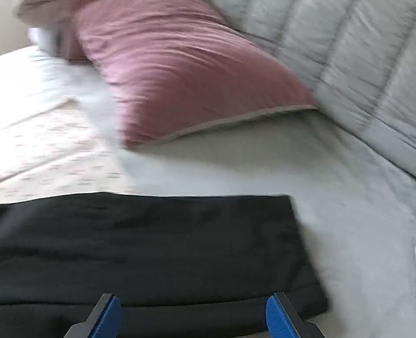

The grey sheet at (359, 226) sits 357 mm from the camera.
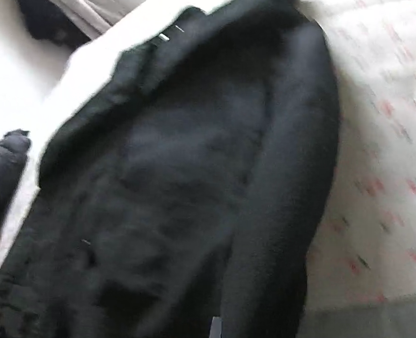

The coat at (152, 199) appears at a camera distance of 277 mm.
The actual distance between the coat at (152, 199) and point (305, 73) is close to 175 mm.
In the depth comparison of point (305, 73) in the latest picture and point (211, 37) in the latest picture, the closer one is point (305, 73) in the latest picture.
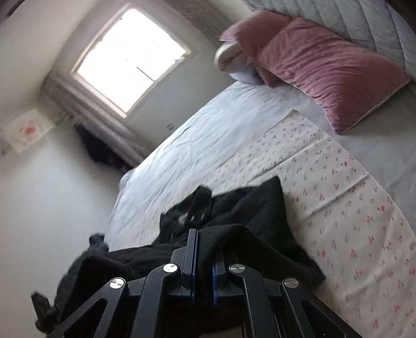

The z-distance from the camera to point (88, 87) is 1995 mm.
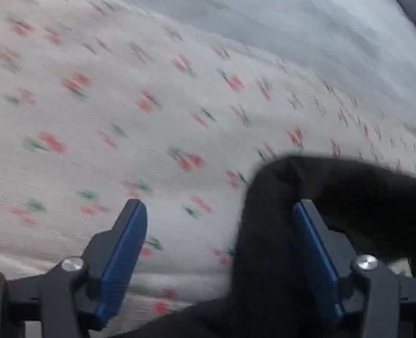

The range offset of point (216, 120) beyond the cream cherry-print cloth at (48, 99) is 44 mm.
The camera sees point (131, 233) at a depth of 101 mm.
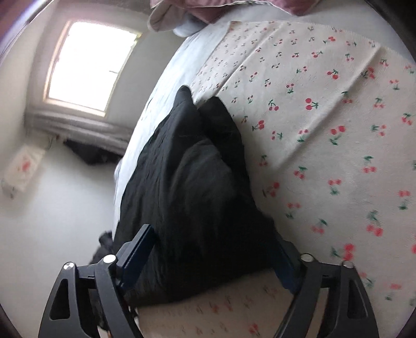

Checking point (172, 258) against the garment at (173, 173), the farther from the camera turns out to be the garment at (173, 173).
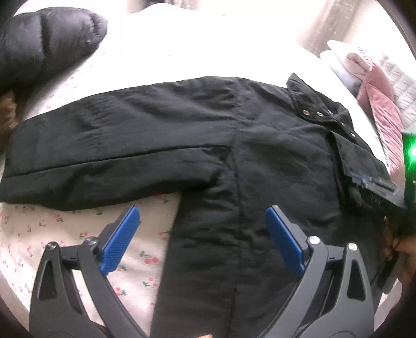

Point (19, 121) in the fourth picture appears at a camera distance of 143 mm.
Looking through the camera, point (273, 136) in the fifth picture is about 145 mm away.
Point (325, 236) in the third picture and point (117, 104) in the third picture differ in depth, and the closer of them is point (325, 236) in the third picture.
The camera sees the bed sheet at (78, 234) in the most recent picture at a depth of 128 mm.
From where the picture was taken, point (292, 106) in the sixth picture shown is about 272 mm away.
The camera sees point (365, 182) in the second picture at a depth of 185 mm.
